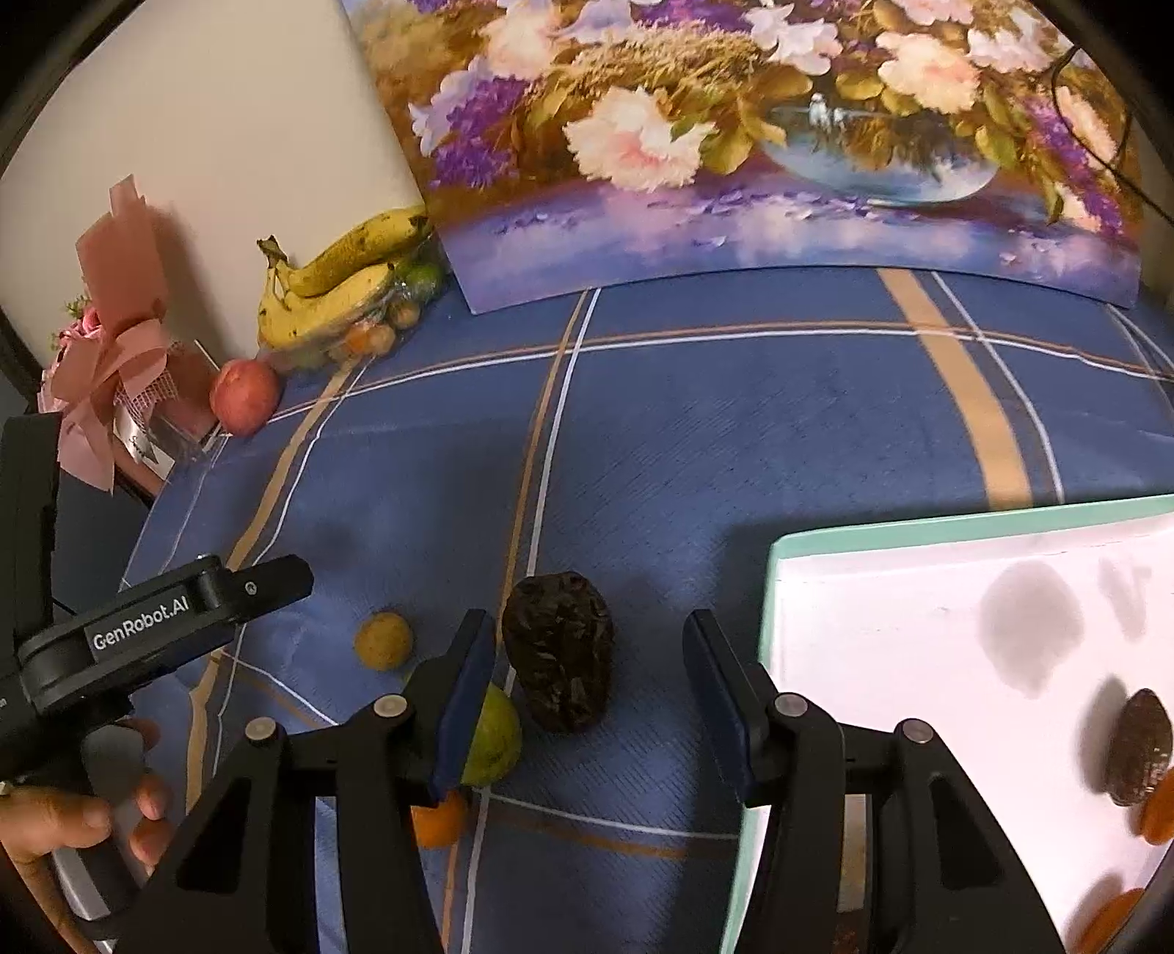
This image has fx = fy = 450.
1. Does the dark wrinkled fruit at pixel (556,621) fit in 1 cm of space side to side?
No
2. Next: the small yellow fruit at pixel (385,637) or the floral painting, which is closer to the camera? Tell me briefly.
the small yellow fruit
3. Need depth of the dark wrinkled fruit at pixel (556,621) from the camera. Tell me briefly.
I'd say 13.9 cm.
